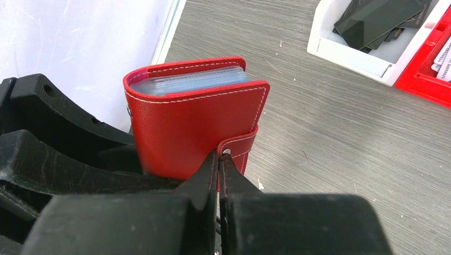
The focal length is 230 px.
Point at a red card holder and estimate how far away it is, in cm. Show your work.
Location: (190, 123)
Opposite edges: (132, 125), (261, 112)
Size in pixels = sqrt((261 - 132)^2 + (125 - 112)^2) = 130 px
Real size: about 7.1 cm
Depth = focal length * real size / size in pixels = 230 * 7.1 / 130 = 12.6 cm
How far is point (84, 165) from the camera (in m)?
0.117
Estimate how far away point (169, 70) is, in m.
0.122
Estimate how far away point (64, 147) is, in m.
0.135
